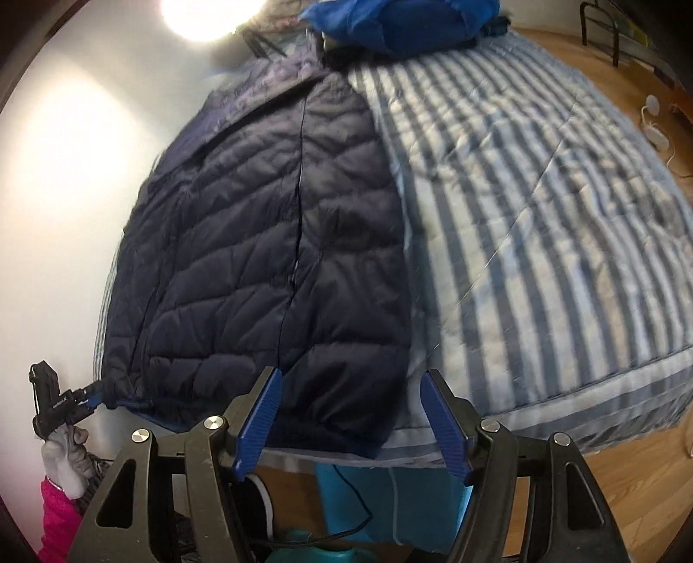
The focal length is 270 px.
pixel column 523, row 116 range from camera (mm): 160
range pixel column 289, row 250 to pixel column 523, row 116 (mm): 240
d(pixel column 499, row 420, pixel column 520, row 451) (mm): 58
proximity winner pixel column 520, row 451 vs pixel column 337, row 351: pixel column 520, row 451
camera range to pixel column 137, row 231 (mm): 374
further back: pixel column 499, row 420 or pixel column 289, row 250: pixel column 289, row 250
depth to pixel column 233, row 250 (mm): 218
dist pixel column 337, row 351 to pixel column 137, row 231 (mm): 467
